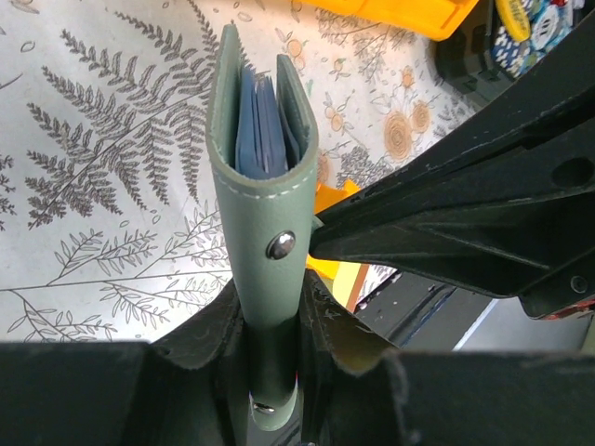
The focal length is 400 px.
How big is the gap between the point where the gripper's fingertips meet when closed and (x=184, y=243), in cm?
9.2

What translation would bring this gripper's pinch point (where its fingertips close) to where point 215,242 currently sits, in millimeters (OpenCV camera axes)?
(-41, -9, 85)

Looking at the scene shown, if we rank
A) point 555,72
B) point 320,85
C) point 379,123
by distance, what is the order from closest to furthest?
point 555,72, point 320,85, point 379,123

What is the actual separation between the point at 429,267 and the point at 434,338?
284mm

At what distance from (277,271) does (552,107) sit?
0.084 meters

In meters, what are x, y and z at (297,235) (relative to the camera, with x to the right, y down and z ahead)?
(0.000, 0.002, 0.078)

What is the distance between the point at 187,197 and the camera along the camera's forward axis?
221 millimetres

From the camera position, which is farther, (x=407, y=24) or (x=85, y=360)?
(x=407, y=24)

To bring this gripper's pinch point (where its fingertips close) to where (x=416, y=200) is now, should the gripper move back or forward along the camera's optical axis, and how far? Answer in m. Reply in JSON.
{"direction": "back", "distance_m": 0.028}

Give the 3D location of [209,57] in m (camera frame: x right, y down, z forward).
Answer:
(-0.051, -0.095, 0.228)

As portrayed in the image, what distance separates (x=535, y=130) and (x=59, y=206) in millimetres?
188

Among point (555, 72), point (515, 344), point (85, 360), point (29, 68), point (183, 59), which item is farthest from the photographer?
point (515, 344)

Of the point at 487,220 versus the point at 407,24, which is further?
the point at 407,24

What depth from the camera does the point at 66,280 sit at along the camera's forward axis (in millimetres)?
182

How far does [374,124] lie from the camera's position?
328 mm

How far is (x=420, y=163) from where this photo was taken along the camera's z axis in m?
0.124

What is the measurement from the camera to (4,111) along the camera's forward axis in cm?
16.4

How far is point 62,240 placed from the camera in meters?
0.180

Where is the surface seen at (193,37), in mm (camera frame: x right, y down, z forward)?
(-58, -103, 221)

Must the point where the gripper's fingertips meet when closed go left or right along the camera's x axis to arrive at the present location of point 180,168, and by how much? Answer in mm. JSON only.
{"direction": "left", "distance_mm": 57}

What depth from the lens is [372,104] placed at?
326 millimetres

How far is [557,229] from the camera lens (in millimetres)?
129

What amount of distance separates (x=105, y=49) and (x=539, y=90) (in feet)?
0.605

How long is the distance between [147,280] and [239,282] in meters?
0.139

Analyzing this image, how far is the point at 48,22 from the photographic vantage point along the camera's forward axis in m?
0.174

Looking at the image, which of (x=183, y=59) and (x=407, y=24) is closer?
(x=183, y=59)

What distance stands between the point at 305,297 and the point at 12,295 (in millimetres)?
140
